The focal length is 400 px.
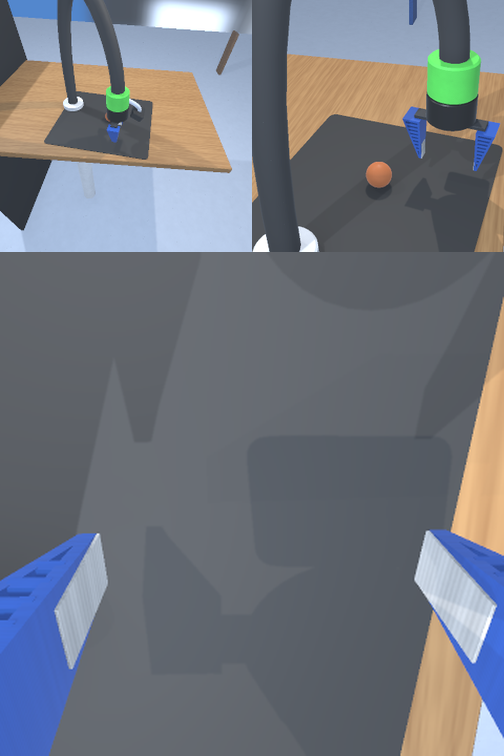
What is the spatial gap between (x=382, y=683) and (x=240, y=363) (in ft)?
0.513

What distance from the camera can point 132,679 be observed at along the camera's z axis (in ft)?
0.587

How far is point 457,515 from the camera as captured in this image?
0.156m

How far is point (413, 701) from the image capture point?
0.200m

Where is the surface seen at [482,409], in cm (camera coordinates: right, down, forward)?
(7.6, -3.2, 13.8)

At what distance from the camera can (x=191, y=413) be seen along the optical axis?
12.9cm

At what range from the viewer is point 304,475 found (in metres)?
0.142

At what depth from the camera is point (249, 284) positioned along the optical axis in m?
0.115

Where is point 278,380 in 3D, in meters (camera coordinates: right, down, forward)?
(0.008, -0.039, 0.127)

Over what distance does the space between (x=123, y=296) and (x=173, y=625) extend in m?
0.122

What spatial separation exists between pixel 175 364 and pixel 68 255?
0.040m

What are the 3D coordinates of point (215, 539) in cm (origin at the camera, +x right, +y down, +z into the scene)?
(-1.4, 1.3, 15.0)

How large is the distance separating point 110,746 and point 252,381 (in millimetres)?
189

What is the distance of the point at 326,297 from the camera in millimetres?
118

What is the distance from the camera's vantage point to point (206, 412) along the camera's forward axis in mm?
130

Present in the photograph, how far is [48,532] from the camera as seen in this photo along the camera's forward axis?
144 millimetres
